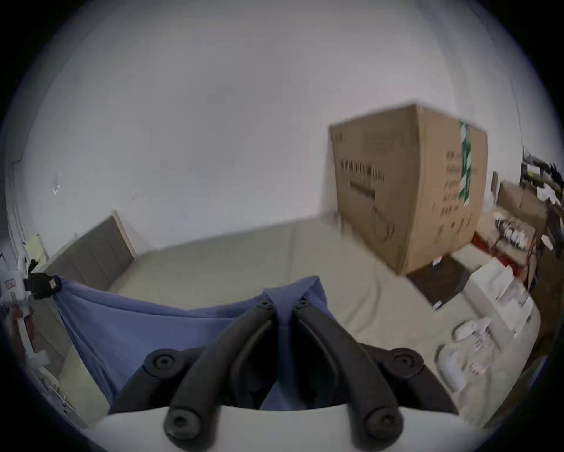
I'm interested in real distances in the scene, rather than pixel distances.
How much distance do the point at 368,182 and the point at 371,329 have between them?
0.496m

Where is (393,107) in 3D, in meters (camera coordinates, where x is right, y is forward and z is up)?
(0.297, 0.303, 0.315)

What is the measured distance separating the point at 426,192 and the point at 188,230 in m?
1.172

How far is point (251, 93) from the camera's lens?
67.6 centimetres

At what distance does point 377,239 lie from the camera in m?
0.575

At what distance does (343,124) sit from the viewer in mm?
634

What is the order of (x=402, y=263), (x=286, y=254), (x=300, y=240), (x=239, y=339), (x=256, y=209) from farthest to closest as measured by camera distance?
(x=256, y=209) > (x=300, y=240) > (x=286, y=254) > (x=402, y=263) > (x=239, y=339)

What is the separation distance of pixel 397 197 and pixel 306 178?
560 mm

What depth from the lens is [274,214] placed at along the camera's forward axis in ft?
3.193

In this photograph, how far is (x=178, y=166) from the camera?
31.27 inches

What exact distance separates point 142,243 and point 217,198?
74.7cm

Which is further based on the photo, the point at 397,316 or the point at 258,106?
the point at 258,106

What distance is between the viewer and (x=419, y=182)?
31.5 centimetres

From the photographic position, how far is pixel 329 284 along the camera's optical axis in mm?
497

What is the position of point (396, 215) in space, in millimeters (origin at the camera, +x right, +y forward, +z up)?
(351, 436, 33)

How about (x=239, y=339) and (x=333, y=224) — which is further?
(x=333, y=224)

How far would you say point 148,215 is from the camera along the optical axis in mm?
890

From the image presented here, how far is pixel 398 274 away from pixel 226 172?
2.996 feet

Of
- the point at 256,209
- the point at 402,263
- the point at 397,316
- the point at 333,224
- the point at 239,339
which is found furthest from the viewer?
the point at 256,209

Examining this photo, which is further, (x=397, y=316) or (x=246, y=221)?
(x=246, y=221)

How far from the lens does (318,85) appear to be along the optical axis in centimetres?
67.4

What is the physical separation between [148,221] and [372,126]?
4.353 feet

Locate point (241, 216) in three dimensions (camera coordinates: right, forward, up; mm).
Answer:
(-237, 961, 57)
